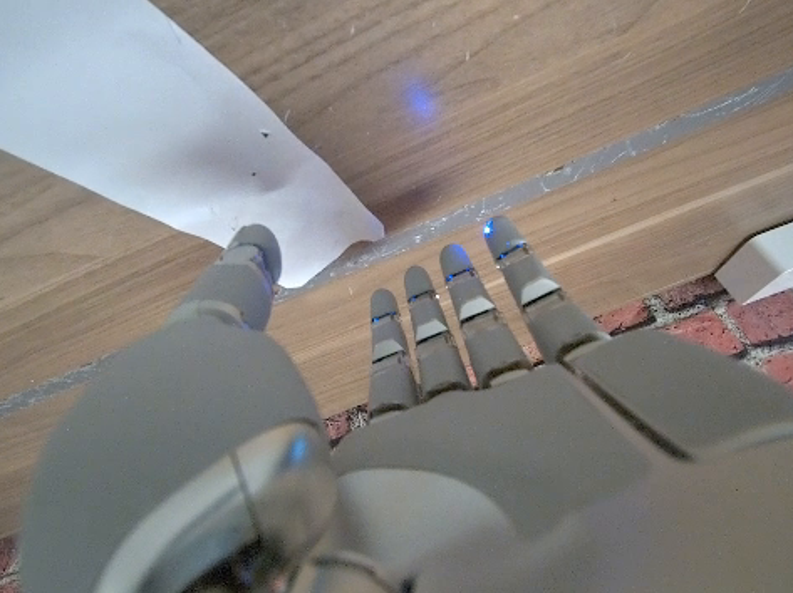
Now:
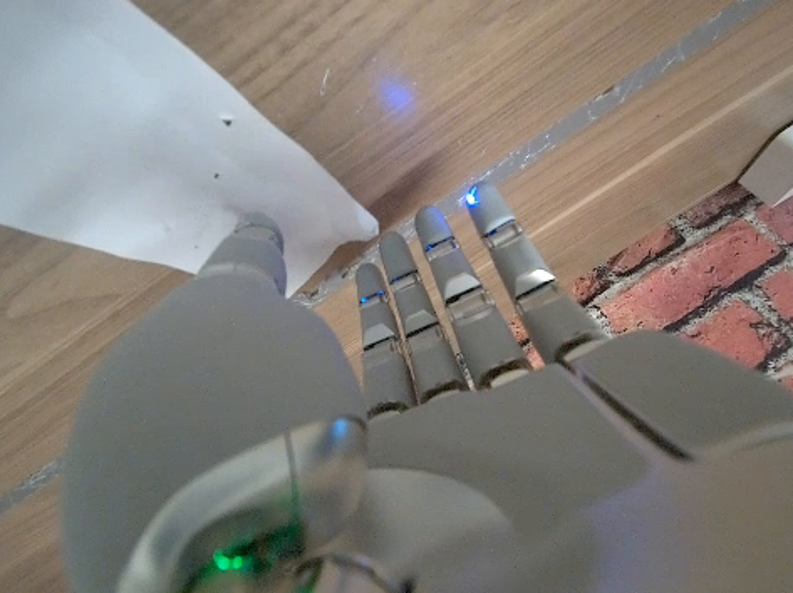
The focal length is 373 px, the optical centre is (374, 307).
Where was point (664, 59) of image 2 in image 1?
[617, 151]
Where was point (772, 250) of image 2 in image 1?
[734, 346]
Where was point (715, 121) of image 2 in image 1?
[680, 214]
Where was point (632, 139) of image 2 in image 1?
[593, 215]
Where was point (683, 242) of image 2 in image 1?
[653, 321]
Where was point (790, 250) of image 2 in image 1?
[752, 350]
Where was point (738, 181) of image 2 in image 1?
[714, 275]
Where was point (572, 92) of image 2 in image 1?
[525, 164]
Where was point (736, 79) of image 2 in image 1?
[698, 181]
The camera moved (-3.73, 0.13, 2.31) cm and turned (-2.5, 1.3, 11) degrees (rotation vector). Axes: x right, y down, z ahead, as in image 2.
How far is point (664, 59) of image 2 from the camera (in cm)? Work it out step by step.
Same point in image 1: (617, 151)
Lens distortion: small, but non-square pixels can throw off triangulation
Depth: about 21.3 cm
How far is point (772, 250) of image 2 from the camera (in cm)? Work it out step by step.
Same point in image 1: (734, 346)
Lens distortion: small
Without the rotation = (734, 346) rotated by (2.5, -1.3, -11) degrees = (717, 262)
Shift in x = 717 - 772 = -55 px
Pixels from centre = 717 - 374 = 343 px
Depth = (focal length * move right - pixels from centre * move ahead) / shift = (373 * (-3.73) - 343 * 2.31) / (-55) = (-1391.29 - 792.33) / (-55) = -2183.62 / (-55) = 39.7 cm
